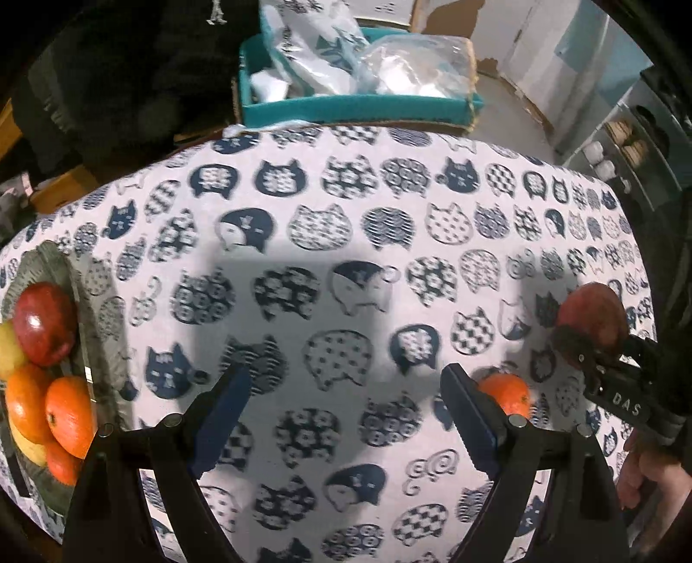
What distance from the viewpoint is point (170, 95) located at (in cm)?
30.1

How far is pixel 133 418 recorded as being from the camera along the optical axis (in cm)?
12.1

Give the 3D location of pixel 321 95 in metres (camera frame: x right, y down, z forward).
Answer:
(-0.032, -0.272, 0.293)

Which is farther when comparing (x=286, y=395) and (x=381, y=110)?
(x=381, y=110)

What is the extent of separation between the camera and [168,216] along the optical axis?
0.501 feet

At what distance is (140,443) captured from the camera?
5.7 cm

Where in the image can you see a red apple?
(43, 323)

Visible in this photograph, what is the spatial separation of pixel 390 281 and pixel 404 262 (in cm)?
1.9

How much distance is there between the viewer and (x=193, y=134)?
503 millimetres

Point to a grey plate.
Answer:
(56, 269)

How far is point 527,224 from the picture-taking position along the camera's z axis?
211mm

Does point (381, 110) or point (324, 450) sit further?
point (381, 110)

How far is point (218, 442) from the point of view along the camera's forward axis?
7.4 centimetres

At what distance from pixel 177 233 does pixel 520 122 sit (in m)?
1.499

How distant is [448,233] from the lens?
196mm

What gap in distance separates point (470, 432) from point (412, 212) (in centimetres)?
16.2

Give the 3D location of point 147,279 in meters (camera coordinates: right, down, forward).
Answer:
(-0.131, -0.008, 0.141)

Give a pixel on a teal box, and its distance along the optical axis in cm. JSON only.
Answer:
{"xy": [359, 113], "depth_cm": 27.7}

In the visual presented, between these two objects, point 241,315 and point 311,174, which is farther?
point 311,174

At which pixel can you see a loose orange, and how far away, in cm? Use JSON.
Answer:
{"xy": [506, 392], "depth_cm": 13.5}

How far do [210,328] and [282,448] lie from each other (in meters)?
0.081
